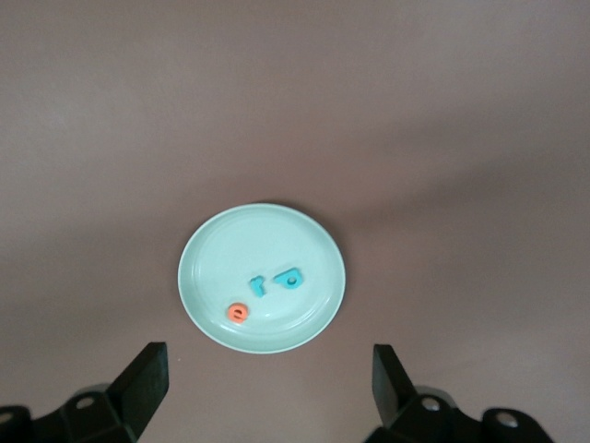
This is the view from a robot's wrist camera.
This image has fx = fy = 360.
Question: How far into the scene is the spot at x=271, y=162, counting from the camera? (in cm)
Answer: 40.4 centimeters.

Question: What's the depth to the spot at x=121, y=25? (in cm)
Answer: 35.5 centimeters.

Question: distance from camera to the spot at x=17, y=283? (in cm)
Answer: 43.9 centimeters.

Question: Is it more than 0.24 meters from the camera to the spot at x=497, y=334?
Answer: Yes.

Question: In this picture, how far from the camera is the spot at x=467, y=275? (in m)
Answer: 0.457 meters.

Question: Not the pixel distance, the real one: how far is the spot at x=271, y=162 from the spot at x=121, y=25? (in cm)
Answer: 20.3 centimeters.

